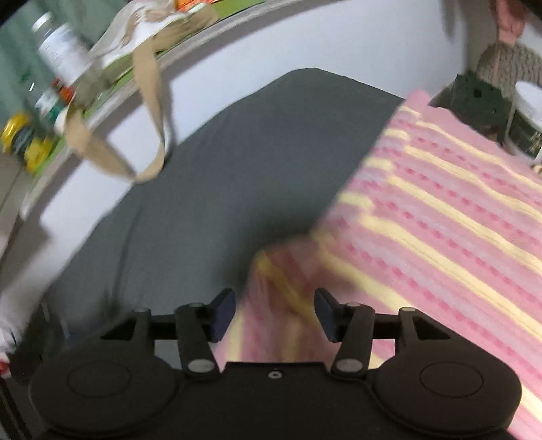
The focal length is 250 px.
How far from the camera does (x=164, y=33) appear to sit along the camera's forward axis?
0.261m

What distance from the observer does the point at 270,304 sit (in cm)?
18.5

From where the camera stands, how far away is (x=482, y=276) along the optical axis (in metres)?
0.136

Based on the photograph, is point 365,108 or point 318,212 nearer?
point 318,212

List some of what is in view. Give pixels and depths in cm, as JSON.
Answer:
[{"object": "bag handle", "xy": [149, 82], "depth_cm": 28.2}]

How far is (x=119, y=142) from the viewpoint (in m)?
0.334

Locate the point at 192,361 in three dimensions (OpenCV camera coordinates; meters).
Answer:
(-0.021, 0.032, 0.056)

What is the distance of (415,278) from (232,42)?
17.13 inches

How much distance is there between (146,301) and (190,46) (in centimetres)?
37.5

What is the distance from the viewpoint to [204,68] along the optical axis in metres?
0.343

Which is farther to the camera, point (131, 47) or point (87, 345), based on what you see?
point (131, 47)

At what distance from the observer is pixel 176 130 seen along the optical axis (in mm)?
388

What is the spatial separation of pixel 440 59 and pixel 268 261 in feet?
3.483

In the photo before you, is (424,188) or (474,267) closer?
(474,267)

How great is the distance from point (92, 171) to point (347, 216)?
1.330 ft

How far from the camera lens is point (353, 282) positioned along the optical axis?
0.172 meters

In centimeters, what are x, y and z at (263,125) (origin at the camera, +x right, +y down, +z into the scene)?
(-1.5, -13.6, 29.3)

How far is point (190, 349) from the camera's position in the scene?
6.2cm
